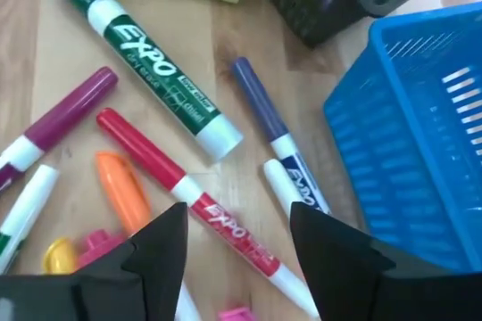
[request] Robot, how far are your fingertips from the black perforated plastic basket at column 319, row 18?
[reply] roughly 0.108 m
[request] Lateral offset, tool tip to the orange cap at column 120, row 182?
[reply] It's 0.050 m to the left.
[request] Quick one: gripper-relative move to the pink-red marker at column 150, row 157, all three components?
[reply] 0.038 m to the left, 0.013 m up and 0.025 m forward.
[request] How far vertically does the orange cap at column 120, row 182 sit from the gripper's forward line, in the gripper's own frame?
[reply] You need 0.005 m up.
[request] What is the projected distance from the fingertips to the orange cap at column 120, row 182 along the approach direction?
[reply] The orange cap at column 120, row 182: 0.016 m.
